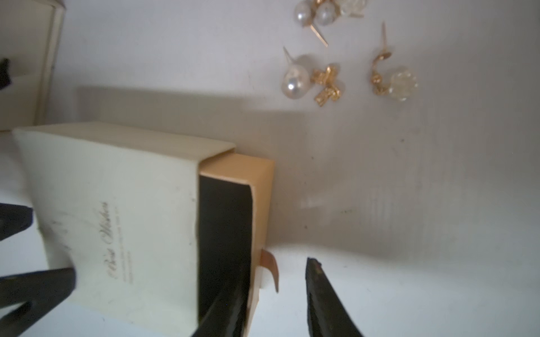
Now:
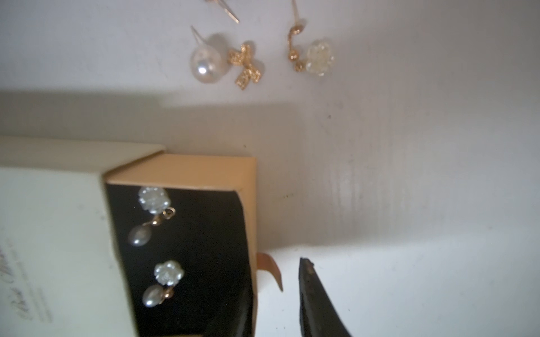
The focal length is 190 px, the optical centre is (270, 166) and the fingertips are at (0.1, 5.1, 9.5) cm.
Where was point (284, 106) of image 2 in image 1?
[358, 125]
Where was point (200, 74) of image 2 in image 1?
[288, 90]
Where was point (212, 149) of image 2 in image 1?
[281, 156]
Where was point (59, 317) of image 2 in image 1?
[138, 280]
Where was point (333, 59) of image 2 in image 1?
[417, 86]
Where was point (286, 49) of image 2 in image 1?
[369, 73]
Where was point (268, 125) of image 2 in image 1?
[339, 141]
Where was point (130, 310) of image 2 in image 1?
[197, 285]
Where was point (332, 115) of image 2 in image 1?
[405, 139]
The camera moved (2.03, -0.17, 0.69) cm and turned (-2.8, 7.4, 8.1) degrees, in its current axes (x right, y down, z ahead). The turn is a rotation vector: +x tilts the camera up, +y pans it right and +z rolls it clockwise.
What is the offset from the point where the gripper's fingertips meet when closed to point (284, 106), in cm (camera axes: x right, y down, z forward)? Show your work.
Match in image 1: (358, 125)
Lens distortion: small
Without the rotation = (358, 125) rotated by (2.8, -7.4, -8.1) degrees = (324, 107)
Disparity in x = 324 − 284 = 40 px
Pixels from centre = 324 − 270 = 54 px
Depth = (focal length × move right − pixels from centre × move ahead) ÷ disparity = (190 × 2.03 − 54 × 0.69) ÷ 40 = (385.7 − 37.26) ÷ 40 = 348.44 ÷ 40 = 8.7 cm
Right of the camera ≈ 0.6 cm
Down from the camera ≈ -2.6 cm
Offset = (right, down, depth) − fingertips = (0.6, -2.6, 8.7) − (0.1, 5.1, 9.5) = (0.5, -7.7, -0.8) cm
Would closing now pinch that exact spot? no
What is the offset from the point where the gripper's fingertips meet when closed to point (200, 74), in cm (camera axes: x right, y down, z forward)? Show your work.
Match in image 1: (288, 90)
Lens distortion: small
Without the rotation = (288, 90) rotated by (2.8, -7.4, -8.1) degrees = (252, 79)
Disparity in x = 252 − 200 = 52 px
Pixels from centre = 252 − 270 = -18 px
Depth = (focal length × move right − pixels from centre × move ahead) ÷ disparity = (190 × 2.03 − (-18) × 0.69) ÷ 52 = (385.7 − (-12.42)) ÷ 52 = 398.12 ÷ 52 = 7.7 cm
Right of the camera ≈ -2.9 cm
Down from the camera ≈ -3.5 cm
Offset = (right, down, depth) − fingertips = (-2.9, -3.5, 7.7) − (0.1, 5.1, 9.5) = (-3.0, -8.6, -1.8) cm
Would closing now pinch that exact spot? no
